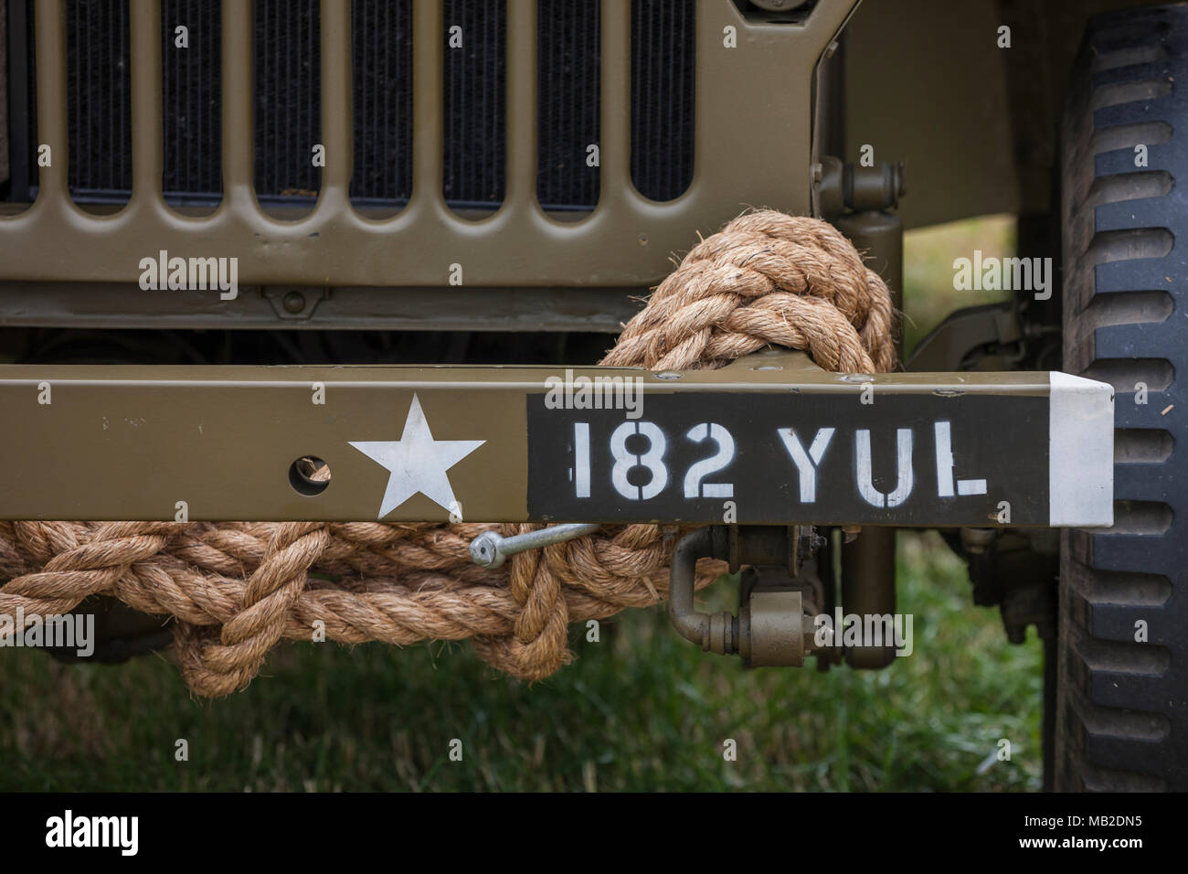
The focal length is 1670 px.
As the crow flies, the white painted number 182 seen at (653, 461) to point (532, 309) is 0.9 feet.
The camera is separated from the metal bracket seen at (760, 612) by 4.0 feet.
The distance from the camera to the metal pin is 3.9 feet.
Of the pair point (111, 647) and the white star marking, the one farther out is point (111, 647).
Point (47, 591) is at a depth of 3.9 feet.
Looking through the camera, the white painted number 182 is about 3.7 feet away.
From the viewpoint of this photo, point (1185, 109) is 4.3 feet away.
